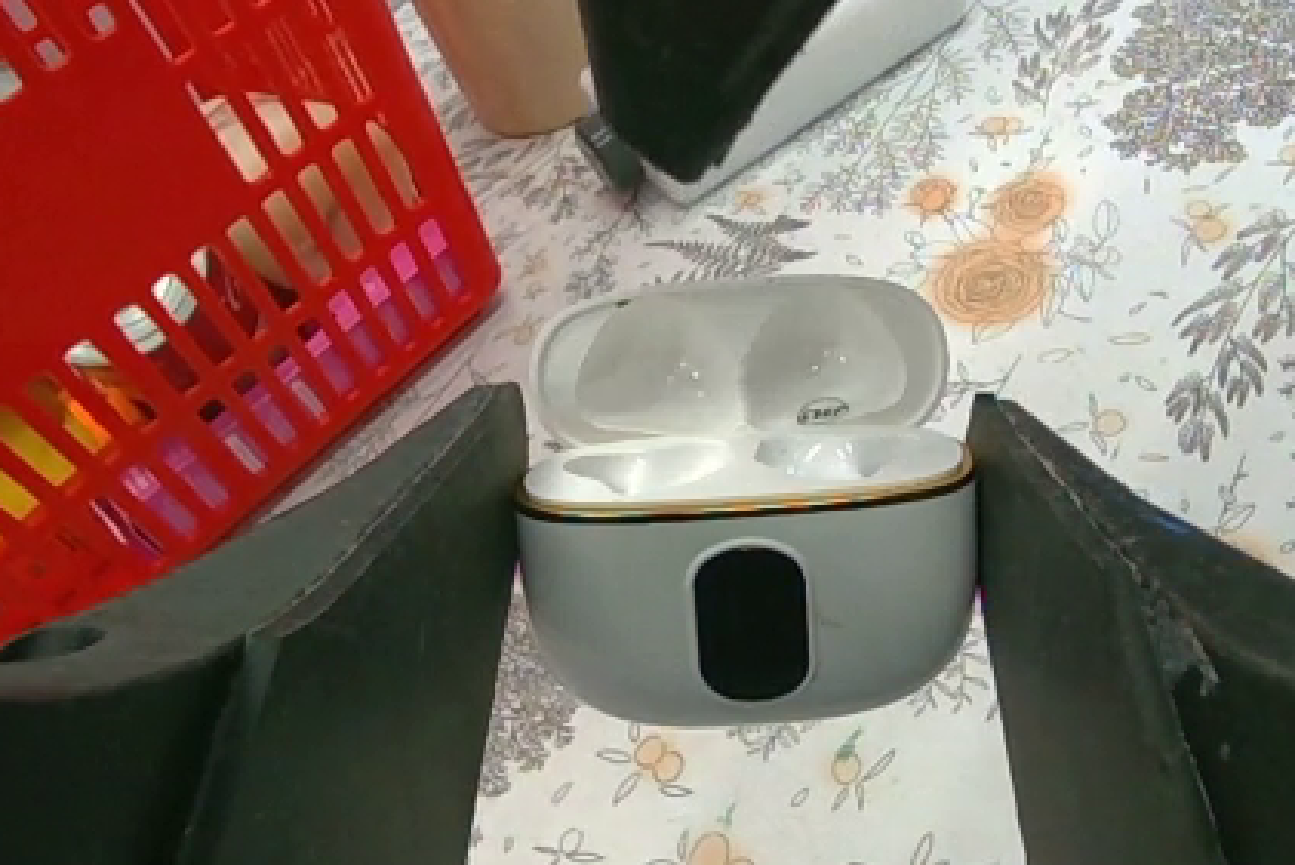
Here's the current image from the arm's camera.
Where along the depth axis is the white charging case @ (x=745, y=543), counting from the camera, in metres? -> approximately 0.129 m
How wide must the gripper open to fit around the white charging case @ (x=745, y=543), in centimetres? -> approximately 5.0 cm
